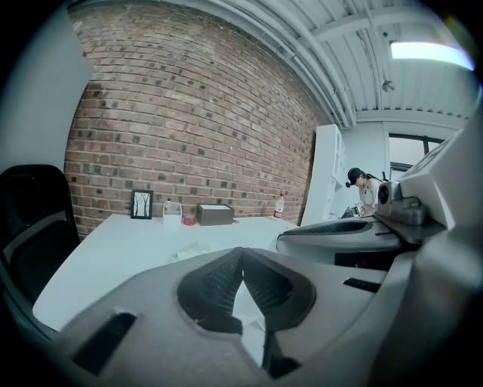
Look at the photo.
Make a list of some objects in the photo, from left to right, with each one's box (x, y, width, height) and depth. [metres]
- black picture frame: [130, 190, 23, 29], 0.479 m
- white container: [163, 200, 19, 28], 0.558 m
- clear bottle: [164, 198, 8, 15], 0.515 m
- red jar: [183, 215, 13, 11], 0.556 m
- brown tissue box: [196, 204, 39, 22], 0.586 m
- clear bottle: [273, 194, 12, 24], 0.858 m
- white shelf: [301, 125, 45, 101], 1.112 m

